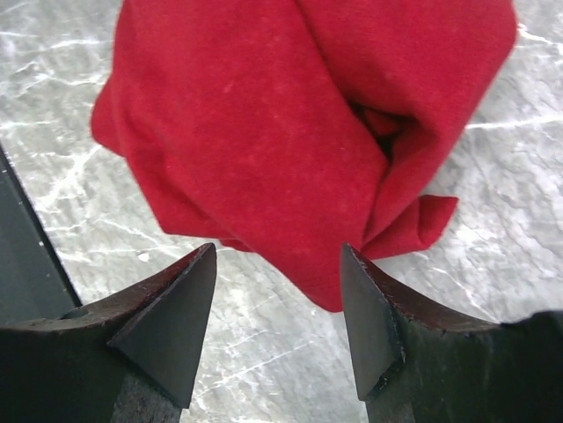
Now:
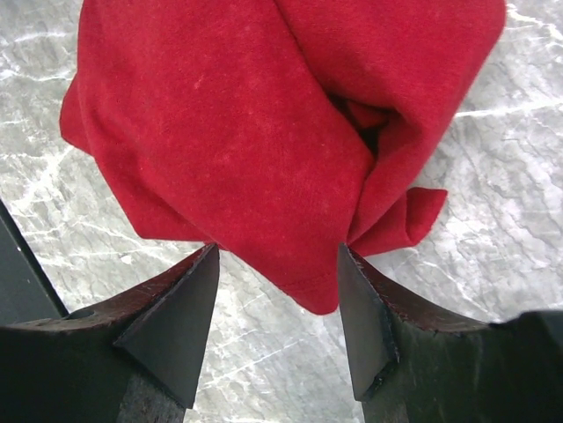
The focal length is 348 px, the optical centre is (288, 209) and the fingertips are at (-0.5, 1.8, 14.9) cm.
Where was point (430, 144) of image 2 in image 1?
[445, 148]
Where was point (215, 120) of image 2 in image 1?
[242, 122]
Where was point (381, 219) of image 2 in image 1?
[395, 222]
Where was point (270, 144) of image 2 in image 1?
[293, 146]
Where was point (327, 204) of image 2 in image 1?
[345, 204]
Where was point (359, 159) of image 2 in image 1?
[375, 164]
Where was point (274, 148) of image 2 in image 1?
[297, 150]
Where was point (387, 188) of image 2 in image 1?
[402, 190]
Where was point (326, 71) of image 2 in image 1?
[348, 80]
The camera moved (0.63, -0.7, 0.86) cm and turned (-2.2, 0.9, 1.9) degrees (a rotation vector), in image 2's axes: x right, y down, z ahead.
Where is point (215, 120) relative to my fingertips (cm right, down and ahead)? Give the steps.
In image 1: (242, 122)
Lens distortion: small
Corrected for the turn = (242, 122) rotated by (2.2, -0.9, -1.9) degrees = (233, 109)
Disparity in x = 233 - 215 = 18 px
Pixels from centre = 233 - 288 = -55 px
Depth = (focal length * move right - pixels from centre * move ahead) / disparity = (348 * 0.63 - (-55) * 0.86) / 18 = (219.24 - (-47.3)) / 18 = 266.54 / 18 = 14.8 cm
Right of the camera = (x - centre x) * depth / focal length = (215 - 288) * 14.8 / 348 = -3.1 cm
Down from the camera = (y - centre y) * depth / focal length = (120 - 209) * 14.8 / 348 = -3.8 cm
Offset = (right, down, depth) - fingertips = (-3.1, -3.8, 14.8) - (-0.5, 1.8, 14.9) = (-2.6, -5.6, -0.1) cm
Between the fingers? no
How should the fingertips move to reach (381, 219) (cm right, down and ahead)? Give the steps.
In image 1: (395, 222)
Lens distortion: small
Corrected for the turn = (395, 222) rotated by (2.2, -0.9, -1.9) degrees = (389, 205)
Disparity in y = 205 - 219 = -14 px
Pixels from centre = 205 - 209 = -4 px
Depth = (focal length * move down - pixels from centre * move ahead) / disparity = (348 * (-0.7) - (-4) * 0.86) / (-14) = (-243.6 - (-3.44)) / (-14) = -240.16 / (-14) = 17.2 cm
Right of the camera = (x - centre x) * depth / focal length = (381 - 288) * 17.2 / 348 = 4.6 cm
Down from the camera = (y - centre y) * depth / focal length = (219 - 209) * 17.2 / 348 = 0.5 cm
Offset = (right, down, depth) - fingertips = (4.6, 0.5, 17.2) - (-0.5, 1.8, 14.9) = (5.1, -1.3, 2.3) cm
Between the fingers? no
